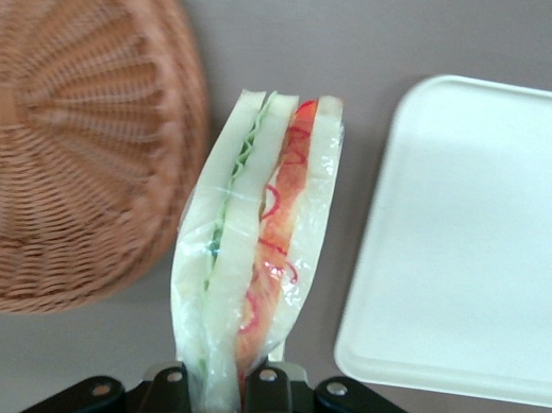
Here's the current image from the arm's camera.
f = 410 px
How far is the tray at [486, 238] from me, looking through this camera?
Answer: The depth of the tray at [486, 238] is 333 millimeters.
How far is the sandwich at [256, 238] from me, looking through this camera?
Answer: The depth of the sandwich at [256, 238] is 129 millimeters.
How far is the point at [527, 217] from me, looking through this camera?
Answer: The depth of the point at [527, 217] is 327 millimeters.
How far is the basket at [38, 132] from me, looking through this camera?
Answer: The depth of the basket at [38, 132] is 290 millimeters.
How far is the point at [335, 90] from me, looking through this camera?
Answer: The depth of the point at [335, 90] is 296 millimeters.
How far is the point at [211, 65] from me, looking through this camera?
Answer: The depth of the point at [211, 65] is 288 millimeters.
